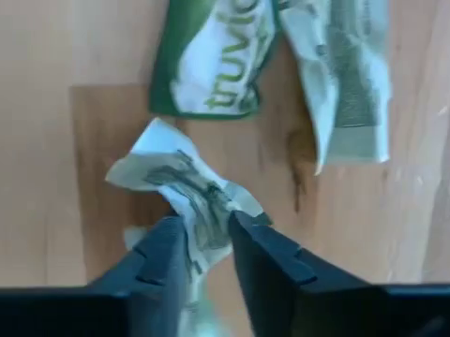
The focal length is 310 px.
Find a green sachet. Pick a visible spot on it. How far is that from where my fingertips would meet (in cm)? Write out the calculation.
Where the fingertips would meet: at (211, 222), depth ≈ 10.9 cm
Green sachet: at (219, 32), depth ≈ 9.5 cm
Forward = object depth - fingertip depth = 9.5 - 10.9 = -1.4 cm
Right of the fingertips ≈ 0.1 cm
Down from the fingertips ≈ -6.1 cm
Total distance = sqrt(forward^2 + right^2 + down^2) = sqrt((-1.4)^2 + 0.1^2 + (-6.1)^2) = 6.3 cm
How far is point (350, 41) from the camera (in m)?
0.094
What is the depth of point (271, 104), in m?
0.105
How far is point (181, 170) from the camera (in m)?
0.102
